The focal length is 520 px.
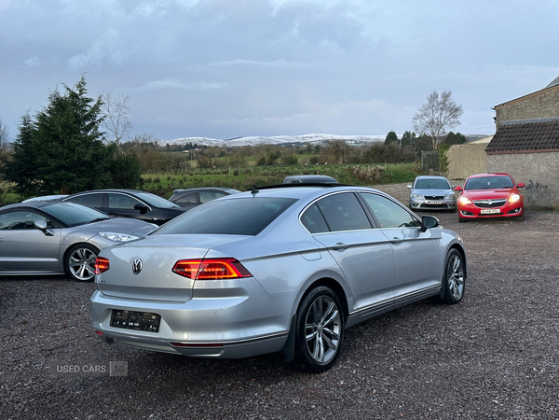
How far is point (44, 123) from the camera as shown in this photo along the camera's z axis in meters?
33.4

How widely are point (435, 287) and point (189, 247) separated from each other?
3258mm

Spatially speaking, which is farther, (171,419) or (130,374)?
(130,374)

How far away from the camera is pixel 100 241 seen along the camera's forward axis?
8.38 meters

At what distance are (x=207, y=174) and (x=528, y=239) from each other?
35737 millimetres

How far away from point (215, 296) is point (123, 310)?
80cm

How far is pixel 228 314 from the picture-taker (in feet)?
11.9

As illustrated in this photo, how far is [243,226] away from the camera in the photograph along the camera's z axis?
4281mm

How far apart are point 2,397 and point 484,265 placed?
25.3ft

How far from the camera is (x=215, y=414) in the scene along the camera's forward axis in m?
3.53

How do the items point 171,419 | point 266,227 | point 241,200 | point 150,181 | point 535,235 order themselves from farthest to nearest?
point 150,181 > point 535,235 > point 241,200 > point 266,227 > point 171,419

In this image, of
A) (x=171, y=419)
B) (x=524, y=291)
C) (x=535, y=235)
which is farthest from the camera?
(x=535, y=235)

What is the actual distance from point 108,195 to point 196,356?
983 centimetres

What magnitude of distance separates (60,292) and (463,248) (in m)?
5.69

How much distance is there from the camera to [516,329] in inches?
207

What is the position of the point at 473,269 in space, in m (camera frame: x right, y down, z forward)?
(3.27, 1.00, 8.75)

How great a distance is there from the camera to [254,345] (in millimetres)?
3742

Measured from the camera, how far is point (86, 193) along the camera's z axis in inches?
509

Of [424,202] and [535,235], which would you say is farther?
[424,202]

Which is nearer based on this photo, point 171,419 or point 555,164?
point 171,419

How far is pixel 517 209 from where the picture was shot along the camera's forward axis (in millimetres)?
16016

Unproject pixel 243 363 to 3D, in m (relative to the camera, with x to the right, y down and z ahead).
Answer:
(-0.31, 1.34, 4.54)

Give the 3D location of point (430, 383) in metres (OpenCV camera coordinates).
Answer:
(1.16, 1.32, 3.97)
